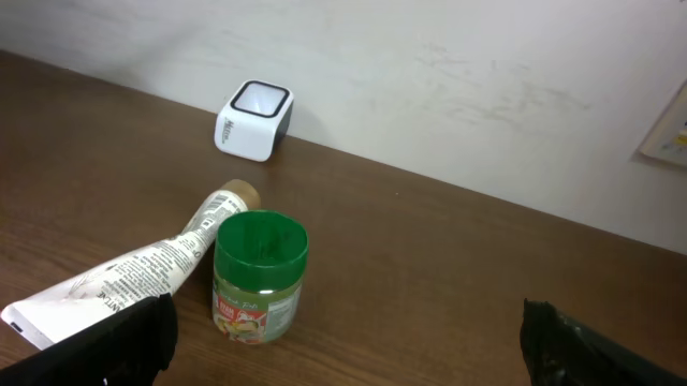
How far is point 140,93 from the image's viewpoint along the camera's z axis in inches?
26.17

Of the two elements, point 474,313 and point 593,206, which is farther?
point 593,206

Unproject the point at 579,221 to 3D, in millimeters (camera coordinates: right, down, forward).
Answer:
(419, 52, 607)

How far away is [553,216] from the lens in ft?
1.99

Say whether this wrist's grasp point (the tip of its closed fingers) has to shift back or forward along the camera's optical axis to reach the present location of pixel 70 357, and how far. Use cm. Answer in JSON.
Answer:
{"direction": "back", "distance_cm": 3.2}

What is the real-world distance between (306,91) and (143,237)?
0.37m

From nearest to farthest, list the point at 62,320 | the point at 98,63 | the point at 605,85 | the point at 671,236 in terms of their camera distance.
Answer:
the point at 62,320, the point at 605,85, the point at 671,236, the point at 98,63

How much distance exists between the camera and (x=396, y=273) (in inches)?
14.91

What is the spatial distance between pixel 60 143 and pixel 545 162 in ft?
2.37

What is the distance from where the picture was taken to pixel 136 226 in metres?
0.35

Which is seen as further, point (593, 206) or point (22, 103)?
point (593, 206)

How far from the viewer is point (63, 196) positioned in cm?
36.6

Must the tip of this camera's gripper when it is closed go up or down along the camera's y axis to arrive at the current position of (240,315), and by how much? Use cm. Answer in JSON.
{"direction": "down", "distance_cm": 5.3}

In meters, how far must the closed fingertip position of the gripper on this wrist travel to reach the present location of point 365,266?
0.29

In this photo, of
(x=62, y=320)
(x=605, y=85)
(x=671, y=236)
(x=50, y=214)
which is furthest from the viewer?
(x=671, y=236)

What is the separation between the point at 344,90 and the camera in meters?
0.59

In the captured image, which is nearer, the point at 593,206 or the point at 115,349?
the point at 115,349

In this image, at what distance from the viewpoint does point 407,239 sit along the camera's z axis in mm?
441

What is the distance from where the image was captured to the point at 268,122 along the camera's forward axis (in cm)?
51.1

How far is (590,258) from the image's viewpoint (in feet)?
1.66

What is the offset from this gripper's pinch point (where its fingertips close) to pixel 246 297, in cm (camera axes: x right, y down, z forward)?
(-6.4, 3.7, 14.2)

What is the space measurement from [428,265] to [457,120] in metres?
0.28

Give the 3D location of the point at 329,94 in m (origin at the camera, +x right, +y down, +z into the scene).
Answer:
(-0.020, -0.168, 0.604)

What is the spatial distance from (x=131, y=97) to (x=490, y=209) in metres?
0.67

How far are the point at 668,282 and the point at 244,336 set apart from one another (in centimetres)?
59.9

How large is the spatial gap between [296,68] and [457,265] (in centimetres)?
41.1

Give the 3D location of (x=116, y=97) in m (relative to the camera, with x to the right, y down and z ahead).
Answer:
(-0.404, -0.171, 0.624)
